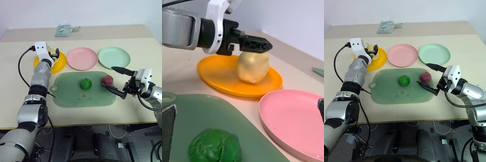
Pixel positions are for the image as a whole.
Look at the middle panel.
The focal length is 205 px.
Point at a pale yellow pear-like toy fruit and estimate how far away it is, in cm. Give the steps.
Location: (253, 66)
Edges: (237, 67), (269, 67)
Span in pixels = 269 − 237 = 32 px
True span ≈ 7.1 cm
Distance = focal length × true span / span in pixels = 205 × 7.1 / 32 = 45.5 cm
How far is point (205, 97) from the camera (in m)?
0.38
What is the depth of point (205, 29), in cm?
33.2
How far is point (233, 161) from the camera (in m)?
0.22
